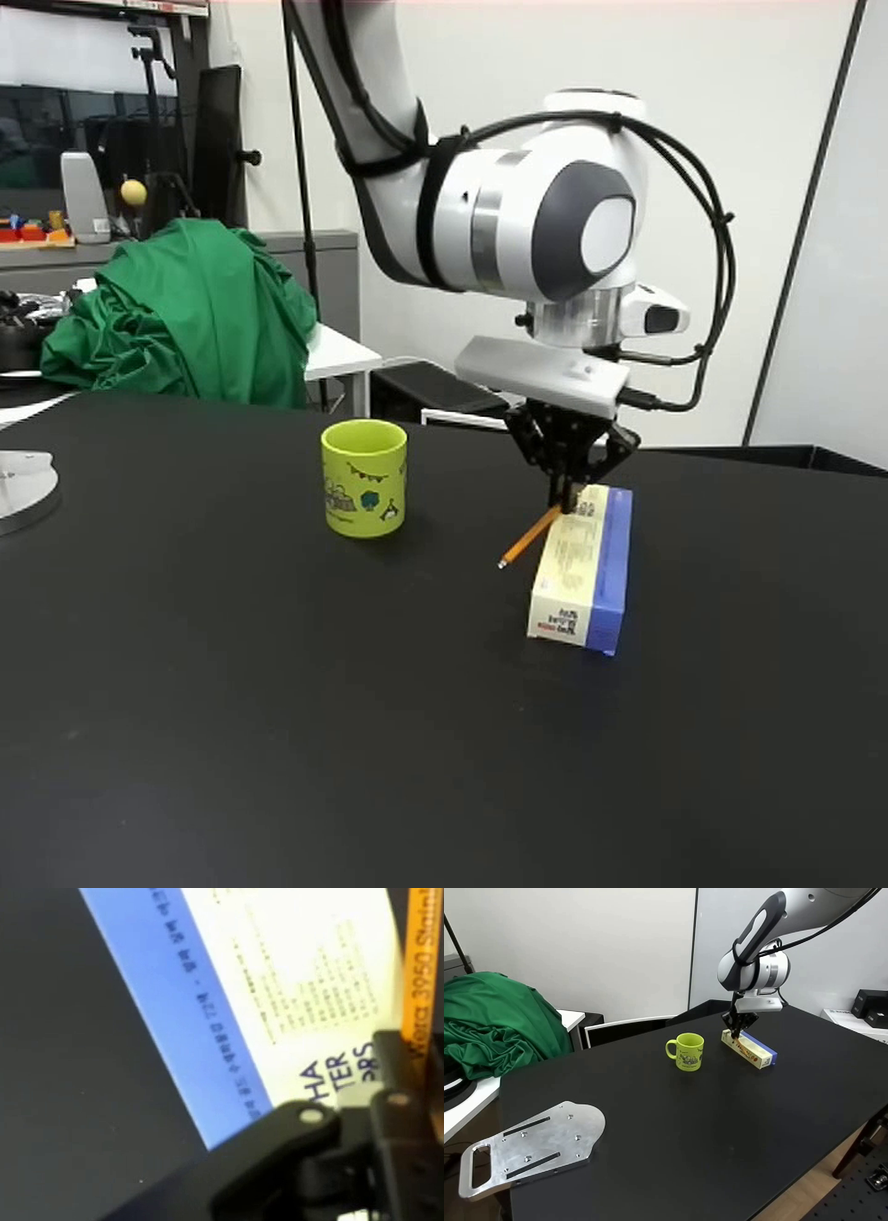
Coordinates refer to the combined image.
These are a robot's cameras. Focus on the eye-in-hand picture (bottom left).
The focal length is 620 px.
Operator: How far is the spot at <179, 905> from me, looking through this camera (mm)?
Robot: 157 mm
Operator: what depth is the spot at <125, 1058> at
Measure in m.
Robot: 0.235 m
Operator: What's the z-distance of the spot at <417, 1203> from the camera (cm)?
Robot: 8.8 cm
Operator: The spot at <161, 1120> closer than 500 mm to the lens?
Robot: Yes
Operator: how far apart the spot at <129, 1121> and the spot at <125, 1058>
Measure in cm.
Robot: 2.8 cm
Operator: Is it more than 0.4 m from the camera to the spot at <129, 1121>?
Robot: No
